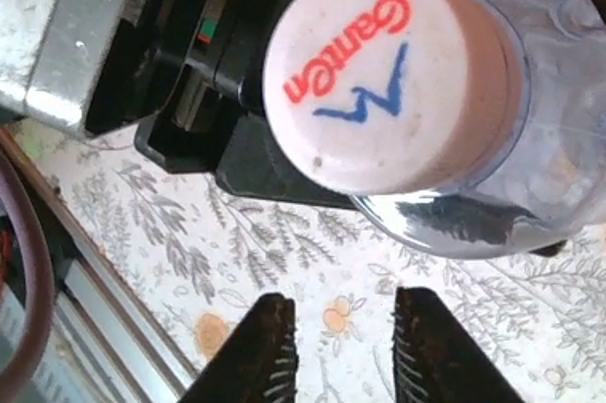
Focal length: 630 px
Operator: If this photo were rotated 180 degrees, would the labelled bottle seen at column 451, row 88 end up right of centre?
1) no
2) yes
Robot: 1
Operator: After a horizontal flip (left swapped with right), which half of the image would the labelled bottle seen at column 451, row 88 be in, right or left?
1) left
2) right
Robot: 1
